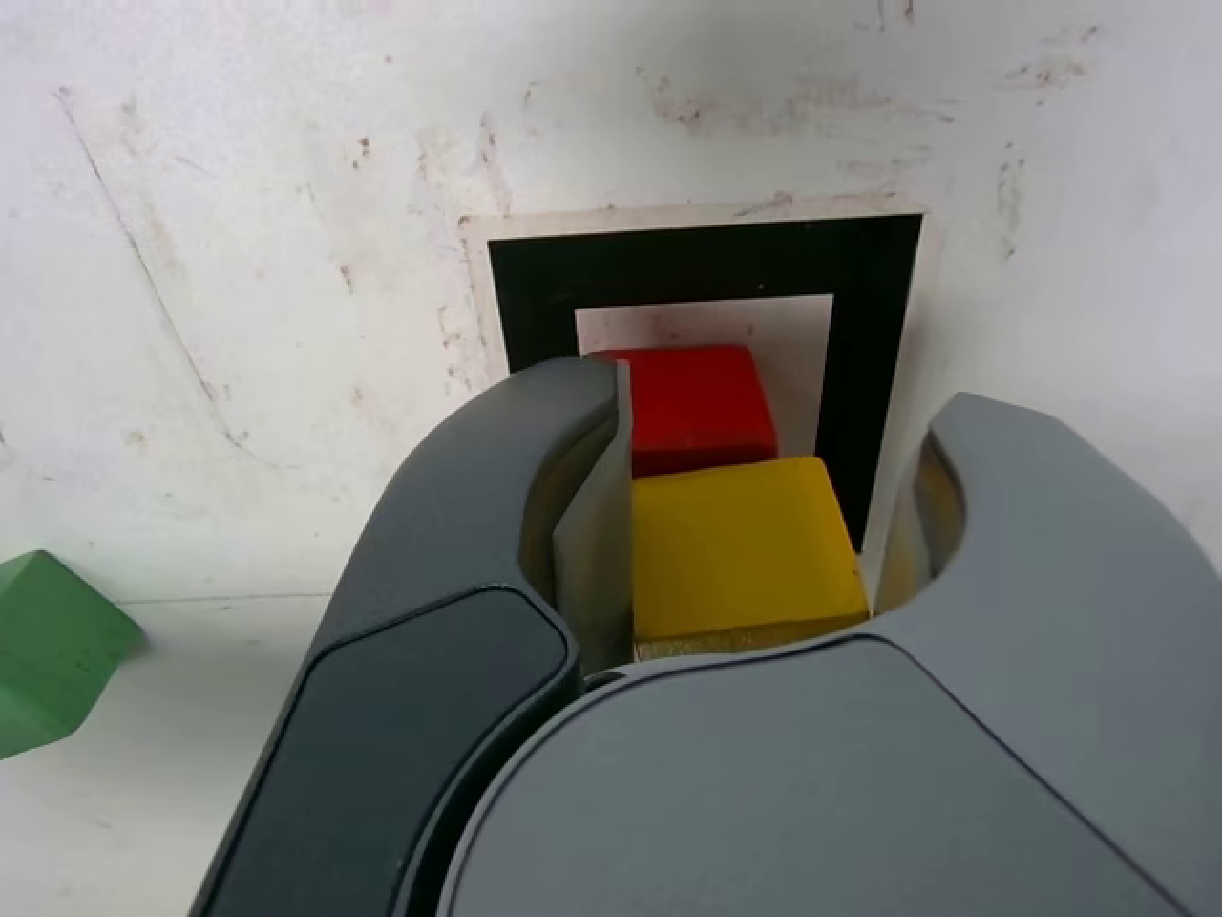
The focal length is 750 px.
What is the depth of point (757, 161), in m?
0.156
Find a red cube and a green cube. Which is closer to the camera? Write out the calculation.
Red cube: at (701, 415), depth ≈ 15.7 cm
Green cube: at (65, 639), depth ≈ 22.2 cm
Compare the depths: 15.7 < 22.2
Closer to the camera: red cube
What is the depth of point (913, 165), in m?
0.156
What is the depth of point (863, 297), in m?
0.175
